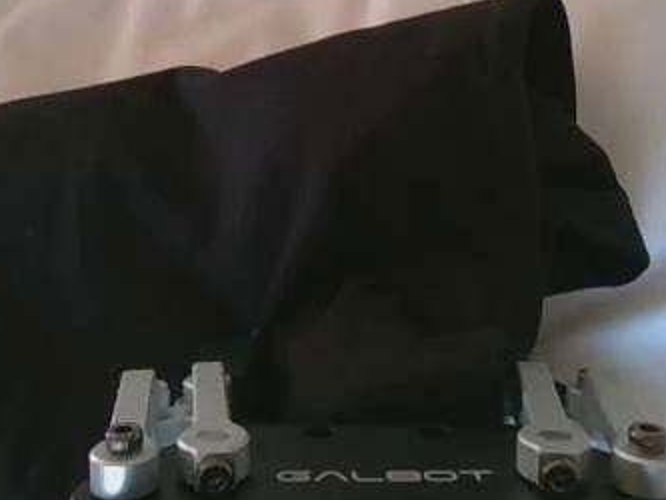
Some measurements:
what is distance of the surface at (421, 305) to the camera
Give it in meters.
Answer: Approx. 0.190 meters.
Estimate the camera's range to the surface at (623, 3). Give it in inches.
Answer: Approx. 9.8 inches.
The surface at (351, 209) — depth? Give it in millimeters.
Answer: Approx. 198 millimeters.
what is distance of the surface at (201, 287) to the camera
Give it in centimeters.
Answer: Approx. 22.7 centimeters.
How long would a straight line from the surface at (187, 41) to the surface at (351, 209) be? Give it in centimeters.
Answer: Approx. 16.7 centimeters.
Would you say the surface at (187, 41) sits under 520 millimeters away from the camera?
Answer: Yes.
